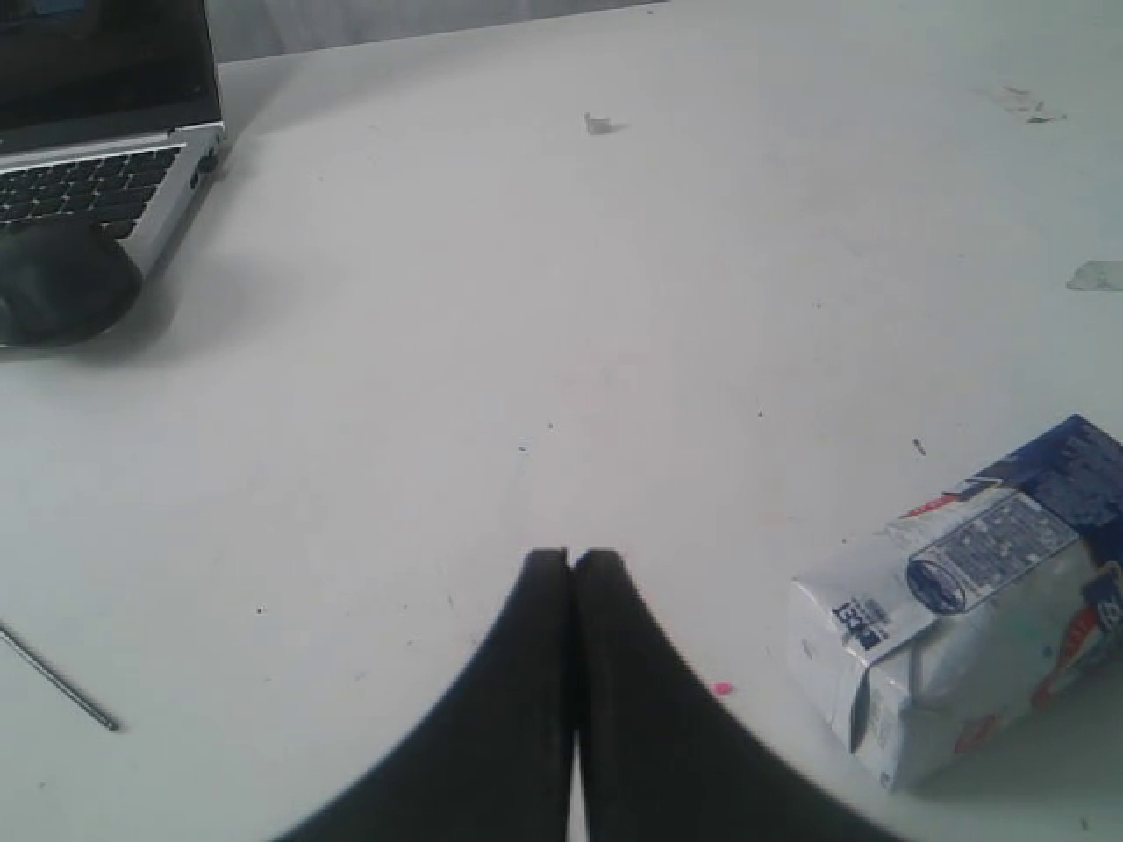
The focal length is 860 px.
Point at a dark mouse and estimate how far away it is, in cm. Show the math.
Pixel: (60, 283)
Endpoints: (71, 218), (71, 342)
Span in the image = 342 − 218 = 124 px
True span ≈ 6.1 cm
Distance = focal length × true span ÷ span in the image = 860 × 6.1 ÷ 124 = 42.3 cm
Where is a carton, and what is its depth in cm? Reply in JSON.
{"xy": [985, 607], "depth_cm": 19.1}
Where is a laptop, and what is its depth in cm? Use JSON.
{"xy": [97, 123], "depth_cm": 55.5}
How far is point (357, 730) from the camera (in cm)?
24.8
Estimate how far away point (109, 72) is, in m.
0.550
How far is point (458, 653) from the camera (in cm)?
26.2
